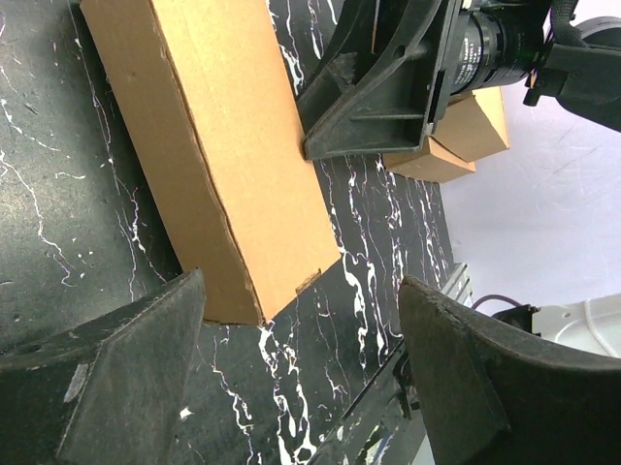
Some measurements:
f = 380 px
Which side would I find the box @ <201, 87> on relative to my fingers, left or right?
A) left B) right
A)
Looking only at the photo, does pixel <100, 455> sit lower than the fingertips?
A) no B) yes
B)
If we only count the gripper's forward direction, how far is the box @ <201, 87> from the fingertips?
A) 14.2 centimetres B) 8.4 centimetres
B)
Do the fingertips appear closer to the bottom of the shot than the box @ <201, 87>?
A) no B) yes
B)
